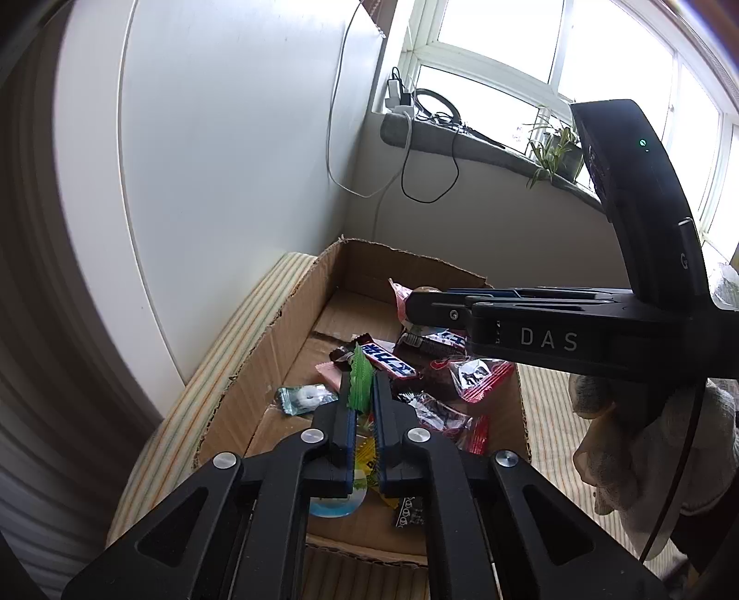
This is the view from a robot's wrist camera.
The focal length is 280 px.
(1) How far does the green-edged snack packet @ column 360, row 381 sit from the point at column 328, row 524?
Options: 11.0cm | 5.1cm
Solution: 11.0cm
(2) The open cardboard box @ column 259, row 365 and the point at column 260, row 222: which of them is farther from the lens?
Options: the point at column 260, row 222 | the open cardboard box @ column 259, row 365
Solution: the point at column 260, row 222
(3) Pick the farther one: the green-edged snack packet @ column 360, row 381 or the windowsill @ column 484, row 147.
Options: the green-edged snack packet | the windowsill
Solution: the windowsill
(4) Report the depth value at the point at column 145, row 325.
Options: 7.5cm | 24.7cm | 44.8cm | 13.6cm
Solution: 13.6cm
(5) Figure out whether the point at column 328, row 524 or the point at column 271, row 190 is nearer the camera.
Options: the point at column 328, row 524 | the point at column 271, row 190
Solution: the point at column 328, row 524
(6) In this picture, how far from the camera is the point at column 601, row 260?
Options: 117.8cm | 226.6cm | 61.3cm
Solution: 61.3cm
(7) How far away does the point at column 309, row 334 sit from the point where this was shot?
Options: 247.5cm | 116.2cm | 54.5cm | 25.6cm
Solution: 25.6cm
